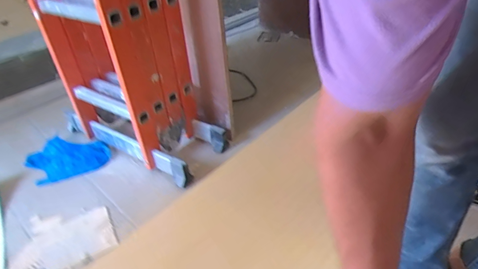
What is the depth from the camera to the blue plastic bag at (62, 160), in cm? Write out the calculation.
Opposite edges: (27, 167), (104, 143)
Actual span across the view: about 25.6 cm
Apparent span = sqrt((104 - 27)^2 + (167 - 143)^2) = 81 px
Focal length: about 330 px
Distance from the camera = focal length * actual span / apparent span = 330 * 25.6 / 81 = 104.3 cm
